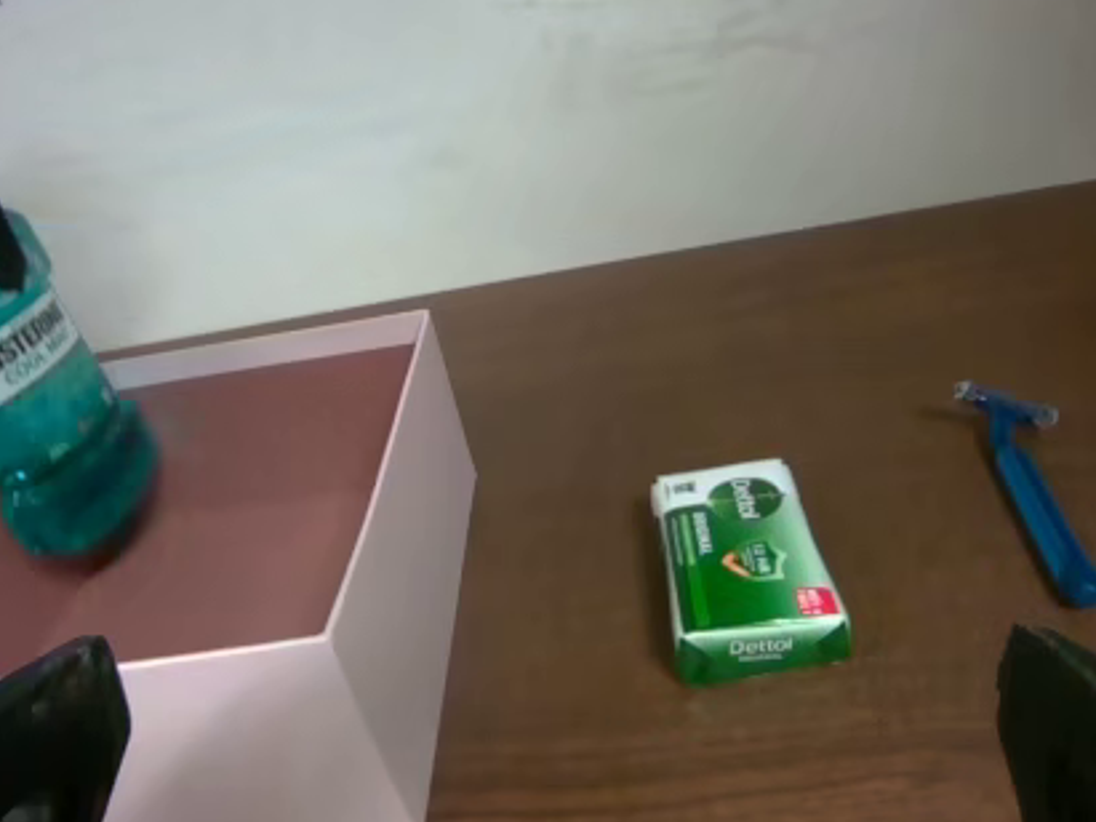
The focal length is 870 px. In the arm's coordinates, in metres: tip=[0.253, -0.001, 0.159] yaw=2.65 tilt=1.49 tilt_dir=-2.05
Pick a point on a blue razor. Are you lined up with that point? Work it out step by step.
Blue razor: pixel (1076, 580)
Where the gripper would land if lowered straight down: below the image
Error right in the image: about 0.156 m
Error up in the image: about 0.156 m
Image right, in the arm's axes = (cos(yaw), sin(yaw)) = (cos(2.65), sin(2.65)) = (-0.882, 0.472)
Image up, in the arm's axes = (-sin(yaw), cos(yaw)) = (-0.472, -0.882)
Move = error right * image right + error up * image up = 0.156 * (-0.882, 0.472) + 0.156 * (-0.472, -0.882) = (-0.211, -0.064) m
Target = tip + move = (0.253, -0.001) + (-0.211, -0.064) = (0.042, -0.065) m
Length of the move = sqrt((-0.211)^2 + (-0.064)^2) = 0.220 m
Lined up (within 0.02 m)? 0.220 >= 0.02, so no
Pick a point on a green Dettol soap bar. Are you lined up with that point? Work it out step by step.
Green Dettol soap bar: pixel (756, 604)
Where the gripper would land if lowered straight down: below the image
Error right in the image: about 0.046 m
Error up in the image: about 0.148 m
Image right, in the arm's axes = (cos(yaw), sin(yaw)) = (cos(2.65), sin(2.65)) = (-0.882, 0.472)
Image up, in the arm's axes = (-sin(yaw), cos(yaw)) = (-0.472, -0.882)
Move = error right * image right + error up * image up = 0.046 * (-0.882, 0.472) + 0.148 * (-0.472, -0.882) = (-0.110, -0.109) m
Target = tip + move = (0.253, -0.001) + (-0.110, -0.109) = (0.143, -0.110) m
Length of the move = sqrt((-0.110)^2 + (-0.109)^2) = 0.155 m
Lined up (within 0.02 m)? 0.155 >= 0.02, so no
